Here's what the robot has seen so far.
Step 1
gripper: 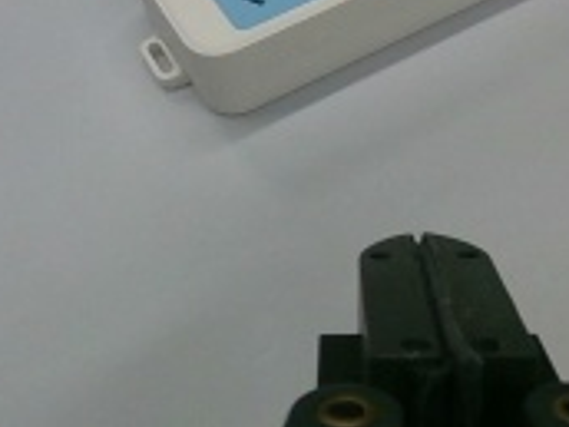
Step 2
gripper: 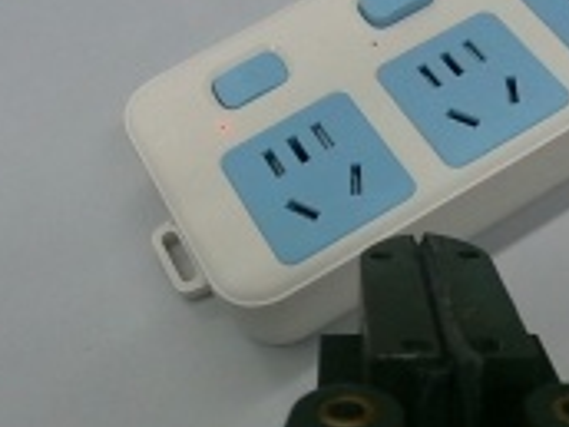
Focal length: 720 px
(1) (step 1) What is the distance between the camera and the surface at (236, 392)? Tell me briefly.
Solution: It's roughly 7.5 inches from the lens.
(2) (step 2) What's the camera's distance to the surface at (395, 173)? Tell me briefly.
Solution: The depth is 6.2 inches.
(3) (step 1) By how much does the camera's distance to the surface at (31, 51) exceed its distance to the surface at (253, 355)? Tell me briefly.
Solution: About 2.9 inches.
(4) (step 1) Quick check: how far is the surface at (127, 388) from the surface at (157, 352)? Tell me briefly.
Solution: Close to 0.5 inches.
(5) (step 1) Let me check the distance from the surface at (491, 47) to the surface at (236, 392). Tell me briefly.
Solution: Straight line: 5.6 inches.
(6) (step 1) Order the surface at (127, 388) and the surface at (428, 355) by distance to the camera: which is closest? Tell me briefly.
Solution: Closer: the surface at (428, 355)
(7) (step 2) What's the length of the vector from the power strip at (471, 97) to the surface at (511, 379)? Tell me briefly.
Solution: Roughly 3.9 inches in a straight line.
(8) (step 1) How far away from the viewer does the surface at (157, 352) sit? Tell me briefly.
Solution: Estimated at 7.8 inches.
